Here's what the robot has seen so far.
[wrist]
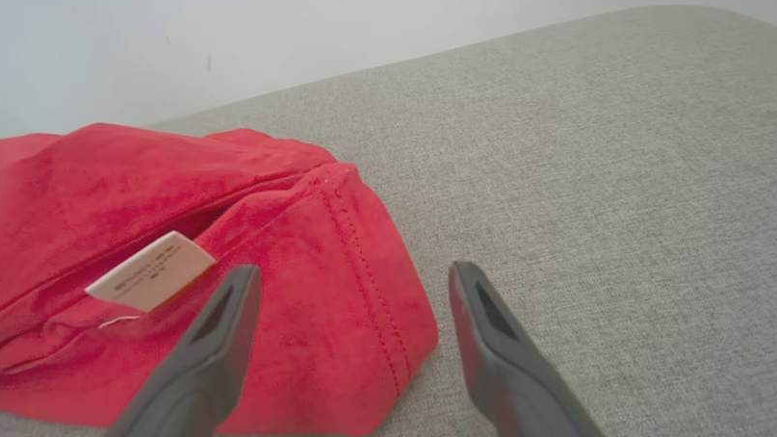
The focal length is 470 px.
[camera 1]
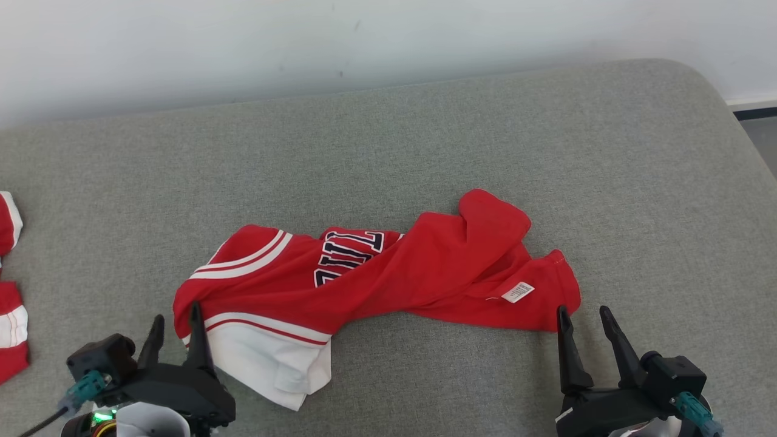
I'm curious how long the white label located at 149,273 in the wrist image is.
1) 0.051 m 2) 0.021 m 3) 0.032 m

3

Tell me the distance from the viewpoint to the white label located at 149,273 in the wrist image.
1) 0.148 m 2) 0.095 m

1

